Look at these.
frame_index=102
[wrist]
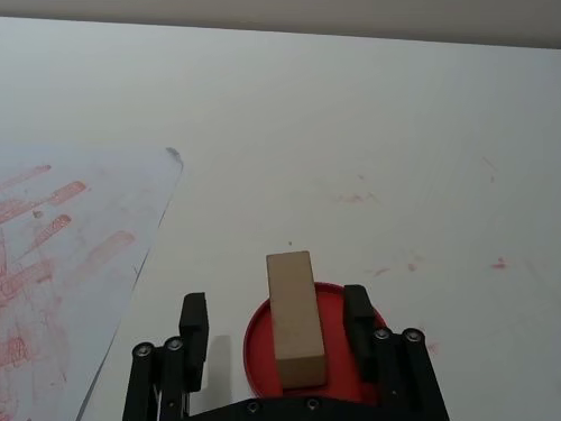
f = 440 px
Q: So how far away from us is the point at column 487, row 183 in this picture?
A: 26.6 cm
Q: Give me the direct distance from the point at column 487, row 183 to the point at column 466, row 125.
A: 4.9 cm
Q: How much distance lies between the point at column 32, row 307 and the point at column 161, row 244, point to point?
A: 7.1 cm
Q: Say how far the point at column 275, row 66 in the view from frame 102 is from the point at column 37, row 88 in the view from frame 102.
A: 19.0 cm
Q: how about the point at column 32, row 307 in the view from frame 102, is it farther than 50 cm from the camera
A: No
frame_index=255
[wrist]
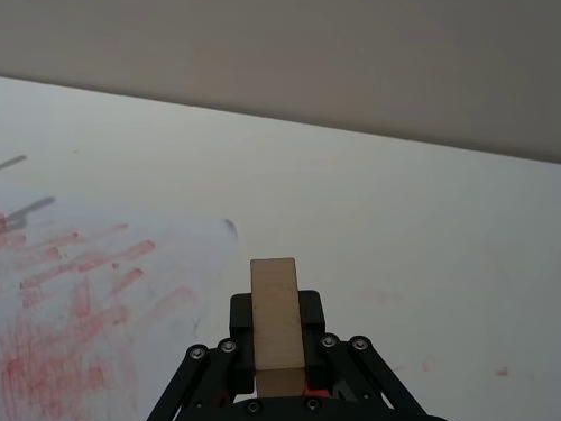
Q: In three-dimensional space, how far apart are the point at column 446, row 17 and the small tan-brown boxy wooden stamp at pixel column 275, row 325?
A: 29.3 cm
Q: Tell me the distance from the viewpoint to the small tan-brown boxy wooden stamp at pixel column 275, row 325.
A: 15.6 cm
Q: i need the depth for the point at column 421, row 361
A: 26.4 cm
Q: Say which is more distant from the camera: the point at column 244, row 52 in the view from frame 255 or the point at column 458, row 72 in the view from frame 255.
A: The point at column 244, row 52 in the view from frame 255
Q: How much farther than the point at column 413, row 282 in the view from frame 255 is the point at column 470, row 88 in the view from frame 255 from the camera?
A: 6.5 cm
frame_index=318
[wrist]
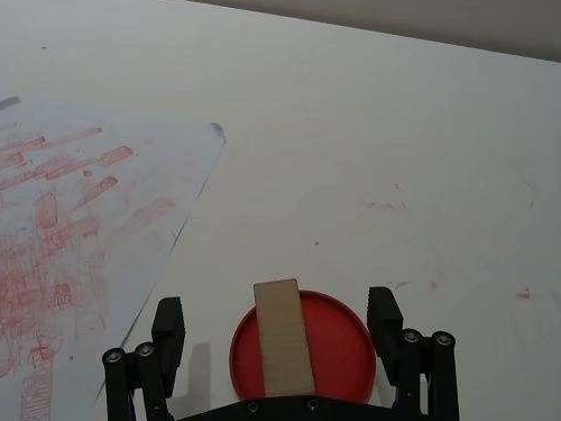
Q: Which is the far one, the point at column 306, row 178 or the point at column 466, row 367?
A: The point at column 306, row 178
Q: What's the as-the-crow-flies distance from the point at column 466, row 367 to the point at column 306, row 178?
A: 13.4 cm
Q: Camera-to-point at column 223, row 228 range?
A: 25.3 cm
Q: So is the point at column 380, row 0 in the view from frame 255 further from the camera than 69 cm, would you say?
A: No
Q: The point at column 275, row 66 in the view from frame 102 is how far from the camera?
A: 34.3 cm
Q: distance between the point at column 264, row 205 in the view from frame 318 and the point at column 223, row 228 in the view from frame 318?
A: 2.9 cm
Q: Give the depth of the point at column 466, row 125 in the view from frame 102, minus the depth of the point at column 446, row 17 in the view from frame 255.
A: -4.4 cm
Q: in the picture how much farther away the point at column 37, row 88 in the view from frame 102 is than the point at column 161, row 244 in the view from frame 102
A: 9.3 cm
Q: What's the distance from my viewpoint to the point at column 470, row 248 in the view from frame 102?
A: 23.9 cm
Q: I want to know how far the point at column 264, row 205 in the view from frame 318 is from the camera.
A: 26.3 cm
